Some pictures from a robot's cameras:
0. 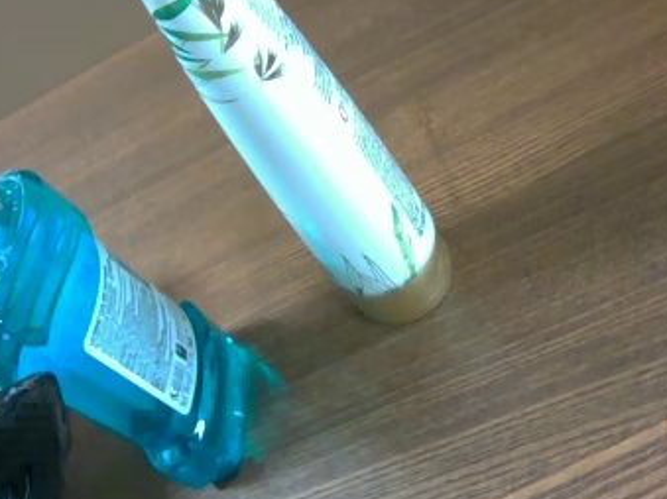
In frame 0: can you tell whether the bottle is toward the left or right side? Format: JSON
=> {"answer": "left"}
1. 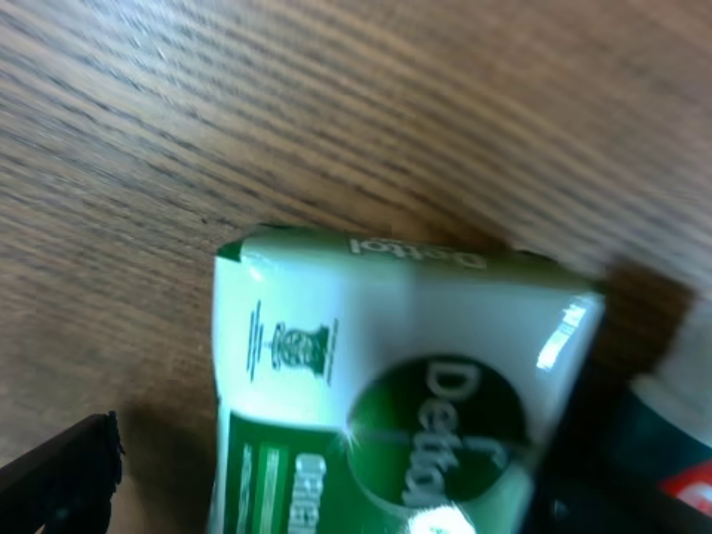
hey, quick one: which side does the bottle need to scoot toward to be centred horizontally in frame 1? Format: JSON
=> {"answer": "left"}
